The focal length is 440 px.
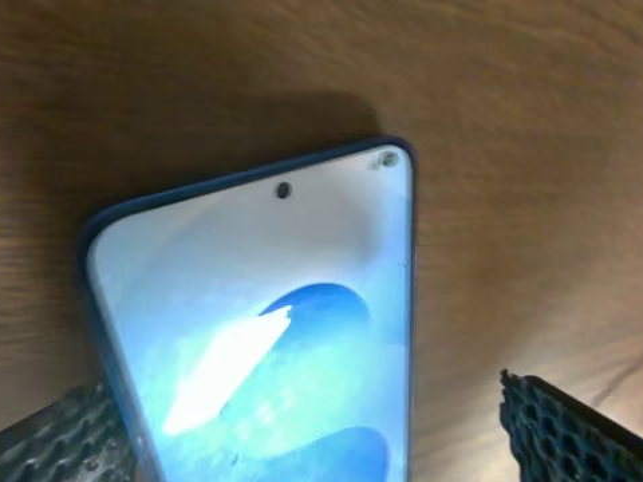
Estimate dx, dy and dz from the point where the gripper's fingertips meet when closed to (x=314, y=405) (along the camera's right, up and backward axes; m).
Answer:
(-0.004, -0.006, -0.010)

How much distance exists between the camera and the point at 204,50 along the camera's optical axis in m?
0.083

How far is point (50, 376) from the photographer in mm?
89

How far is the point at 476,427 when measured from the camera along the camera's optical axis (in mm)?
179

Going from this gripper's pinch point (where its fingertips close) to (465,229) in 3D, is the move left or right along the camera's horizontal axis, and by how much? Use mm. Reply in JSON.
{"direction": "right", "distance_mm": 44}

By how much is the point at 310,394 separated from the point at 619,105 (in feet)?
0.491

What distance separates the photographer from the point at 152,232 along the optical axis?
0.249 feet

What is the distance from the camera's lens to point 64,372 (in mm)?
91

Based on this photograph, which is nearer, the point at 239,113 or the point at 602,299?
the point at 239,113

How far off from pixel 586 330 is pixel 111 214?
0.678ft

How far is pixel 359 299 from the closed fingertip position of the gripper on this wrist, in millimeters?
23

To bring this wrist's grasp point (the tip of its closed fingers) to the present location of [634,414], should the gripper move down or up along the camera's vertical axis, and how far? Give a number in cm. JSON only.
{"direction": "down", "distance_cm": 7.8}

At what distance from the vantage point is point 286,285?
9.1cm

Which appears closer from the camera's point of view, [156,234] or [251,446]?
[156,234]

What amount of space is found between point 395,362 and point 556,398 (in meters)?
0.045

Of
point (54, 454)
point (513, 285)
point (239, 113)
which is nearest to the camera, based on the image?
point (54, 454)

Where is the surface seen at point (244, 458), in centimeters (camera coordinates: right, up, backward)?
(-1.8, -5.0, -9.9)

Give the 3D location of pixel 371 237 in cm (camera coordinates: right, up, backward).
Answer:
(1.2, 0.1, -10.0)

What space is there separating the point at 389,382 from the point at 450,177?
61 millimetres

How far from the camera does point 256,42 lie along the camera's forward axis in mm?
87

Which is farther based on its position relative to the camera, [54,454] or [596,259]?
[596,259]

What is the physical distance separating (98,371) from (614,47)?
0.180m

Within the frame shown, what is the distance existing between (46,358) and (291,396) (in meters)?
0.051

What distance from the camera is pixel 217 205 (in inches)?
3.17

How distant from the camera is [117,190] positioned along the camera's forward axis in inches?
3.31

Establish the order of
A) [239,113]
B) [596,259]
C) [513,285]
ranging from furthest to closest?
[596,259] → [513,285] → [239,113]

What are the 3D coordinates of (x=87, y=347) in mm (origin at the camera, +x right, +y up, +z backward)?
(-48, -22, -91)
